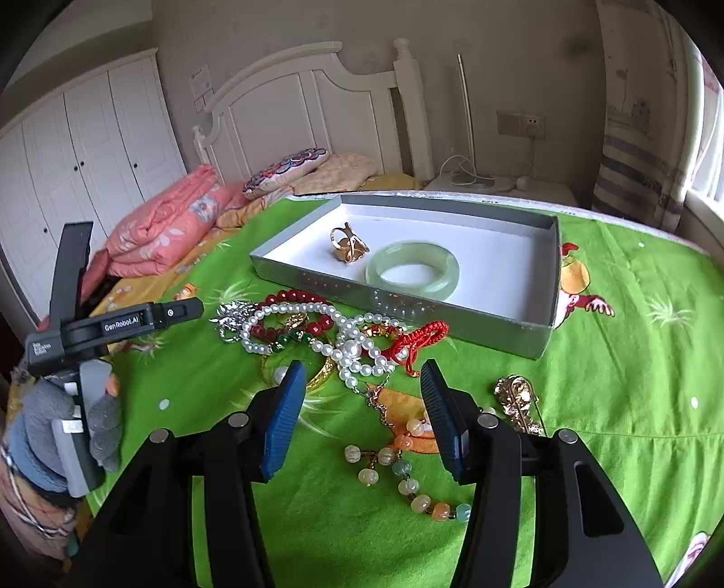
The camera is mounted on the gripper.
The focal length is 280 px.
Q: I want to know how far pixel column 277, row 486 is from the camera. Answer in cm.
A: 12.6 cm
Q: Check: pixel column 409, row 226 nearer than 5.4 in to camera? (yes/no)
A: no
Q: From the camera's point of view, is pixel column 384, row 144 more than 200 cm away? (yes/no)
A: no
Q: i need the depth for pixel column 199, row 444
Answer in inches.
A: 2.6 in
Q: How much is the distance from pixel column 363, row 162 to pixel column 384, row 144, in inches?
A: 4.4 in
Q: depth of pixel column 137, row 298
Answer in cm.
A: 76.9 cm
